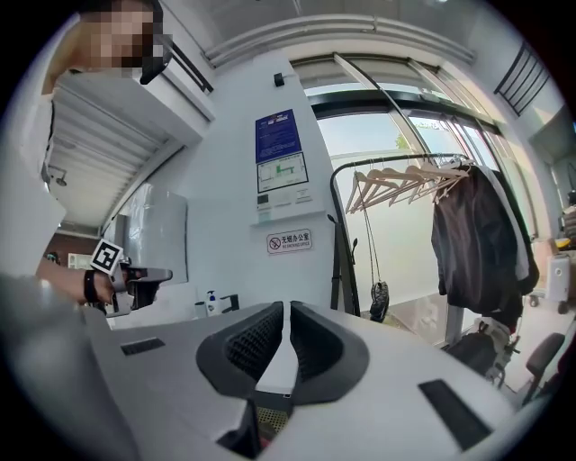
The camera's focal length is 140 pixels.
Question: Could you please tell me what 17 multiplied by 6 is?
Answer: 102

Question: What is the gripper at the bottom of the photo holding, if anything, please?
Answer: The gripper doesn't appear to be holding anything between its black fingers.

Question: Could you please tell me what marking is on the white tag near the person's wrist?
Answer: A black-and-white square code pattern

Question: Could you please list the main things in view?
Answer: There is a person at the left, a wall with a poster and a sign, a clothes rack with hangers and dark garments, large windows, and a pair of black gripper fingers.

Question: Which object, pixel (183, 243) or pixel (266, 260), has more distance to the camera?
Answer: pixel (183, 243)

